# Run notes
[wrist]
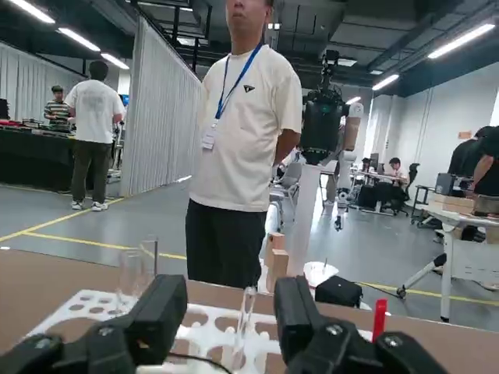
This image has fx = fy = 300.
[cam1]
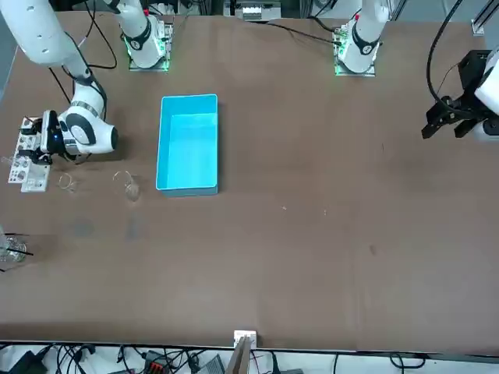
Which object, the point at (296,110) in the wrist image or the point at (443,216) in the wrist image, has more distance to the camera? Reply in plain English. Farther: the point at (443,216) in the wrist image
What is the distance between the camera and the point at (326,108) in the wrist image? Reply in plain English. It's 6 feet away.
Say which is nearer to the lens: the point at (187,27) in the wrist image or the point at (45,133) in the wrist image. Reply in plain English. Should be the point at (45,133) in the wrist image.
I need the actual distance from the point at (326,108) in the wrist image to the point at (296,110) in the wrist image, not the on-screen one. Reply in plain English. Best guess: 3 feet.
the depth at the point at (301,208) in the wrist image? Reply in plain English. 7 feet from the camera.
